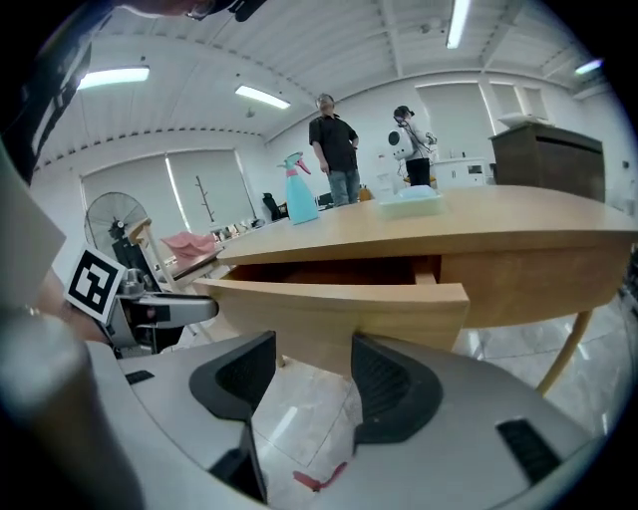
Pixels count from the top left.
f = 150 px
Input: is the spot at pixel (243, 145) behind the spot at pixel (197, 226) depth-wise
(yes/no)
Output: Yes.
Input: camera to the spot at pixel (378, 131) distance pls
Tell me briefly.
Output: Looks like 234 cm.
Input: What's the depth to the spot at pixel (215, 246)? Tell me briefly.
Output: Close to 223 cm.
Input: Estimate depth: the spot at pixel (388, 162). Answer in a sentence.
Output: Its depth is about 254 cm.
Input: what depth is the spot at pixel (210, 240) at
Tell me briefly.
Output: 215 cm.
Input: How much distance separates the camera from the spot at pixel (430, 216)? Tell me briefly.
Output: Roughly 14 cm.
